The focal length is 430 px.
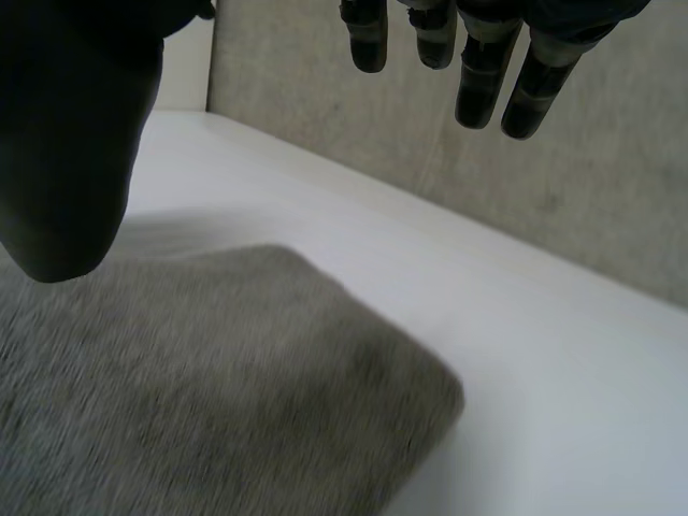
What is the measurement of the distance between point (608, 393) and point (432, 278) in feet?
0.61

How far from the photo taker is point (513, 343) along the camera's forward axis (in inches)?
14.65

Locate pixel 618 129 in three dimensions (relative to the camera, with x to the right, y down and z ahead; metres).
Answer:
(0.374, -0.168, 0.563)

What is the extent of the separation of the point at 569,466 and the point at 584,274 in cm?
40.9

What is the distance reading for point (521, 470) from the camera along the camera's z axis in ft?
0.81

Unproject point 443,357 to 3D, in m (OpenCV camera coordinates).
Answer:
(0.080, 0.080, 0.327)

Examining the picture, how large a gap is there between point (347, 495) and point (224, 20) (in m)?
0.99

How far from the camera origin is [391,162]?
76.8cm

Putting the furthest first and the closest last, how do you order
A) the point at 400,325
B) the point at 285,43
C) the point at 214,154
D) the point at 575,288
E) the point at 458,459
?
the point at 285,43, the point at 214,154, the point at 575,288, the point at 400,325, the point at 458,459

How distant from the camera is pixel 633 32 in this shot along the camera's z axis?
20.90 inches

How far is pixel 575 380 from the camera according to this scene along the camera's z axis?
13.45 inches

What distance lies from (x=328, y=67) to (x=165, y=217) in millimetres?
512

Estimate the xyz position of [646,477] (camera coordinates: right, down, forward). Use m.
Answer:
(0.192, 0.140, 0.263)

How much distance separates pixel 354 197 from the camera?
65.3 centimetres

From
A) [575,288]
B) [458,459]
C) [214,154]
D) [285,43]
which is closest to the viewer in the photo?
[458,459]

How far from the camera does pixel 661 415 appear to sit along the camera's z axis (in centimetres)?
32.8

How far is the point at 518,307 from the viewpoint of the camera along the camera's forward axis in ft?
1.45

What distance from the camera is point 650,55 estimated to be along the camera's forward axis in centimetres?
52.6

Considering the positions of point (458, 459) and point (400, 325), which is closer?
point (458, 459)

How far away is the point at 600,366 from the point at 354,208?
1.157 feet

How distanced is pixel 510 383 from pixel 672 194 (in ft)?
1.38

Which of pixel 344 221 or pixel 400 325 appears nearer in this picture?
pixel 400 325
